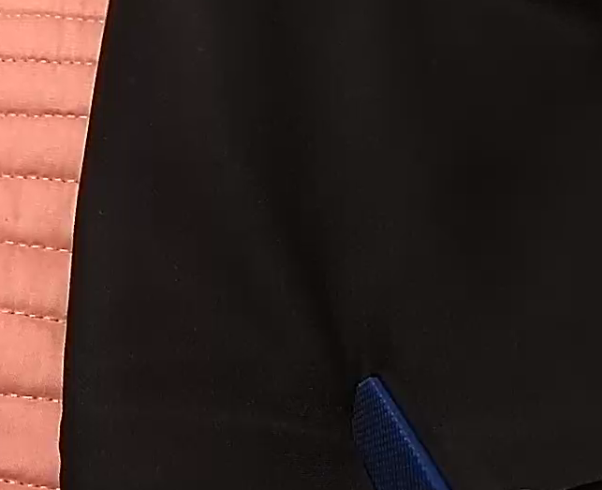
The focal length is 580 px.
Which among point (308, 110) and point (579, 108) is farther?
point (579, 108)

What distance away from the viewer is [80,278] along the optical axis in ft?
0.408

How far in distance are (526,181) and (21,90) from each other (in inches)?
6.42

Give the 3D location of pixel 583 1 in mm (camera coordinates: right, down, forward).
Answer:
(152, -119, 253)

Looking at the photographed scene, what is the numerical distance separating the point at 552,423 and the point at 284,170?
10.8 centimetres

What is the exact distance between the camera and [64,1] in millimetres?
163

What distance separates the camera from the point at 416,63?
0.628ft

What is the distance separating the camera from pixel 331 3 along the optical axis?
0.620 feet

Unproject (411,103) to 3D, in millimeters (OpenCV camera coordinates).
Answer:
(37, -45, 183)

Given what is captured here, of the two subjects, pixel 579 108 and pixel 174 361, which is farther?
pixel 579 108

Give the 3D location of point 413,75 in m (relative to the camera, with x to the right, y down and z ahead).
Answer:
(0.040, -0.056, 0.189)

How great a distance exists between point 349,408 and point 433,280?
4.6cm

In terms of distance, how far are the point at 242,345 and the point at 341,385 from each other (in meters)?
0.026

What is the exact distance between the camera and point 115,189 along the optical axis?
136mm

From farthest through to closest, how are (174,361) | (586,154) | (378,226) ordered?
(586,154)
(378,226)
(174,361)

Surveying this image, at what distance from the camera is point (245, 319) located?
13.4cm

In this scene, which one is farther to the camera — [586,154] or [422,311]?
[586,154]

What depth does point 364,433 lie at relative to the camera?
0.411ft

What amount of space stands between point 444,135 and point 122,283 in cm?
11.3

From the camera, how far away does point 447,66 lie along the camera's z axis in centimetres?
19.7

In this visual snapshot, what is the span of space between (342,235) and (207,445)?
65 mm

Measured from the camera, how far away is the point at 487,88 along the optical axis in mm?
200

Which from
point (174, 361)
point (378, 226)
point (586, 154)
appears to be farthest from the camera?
point (586, 154)
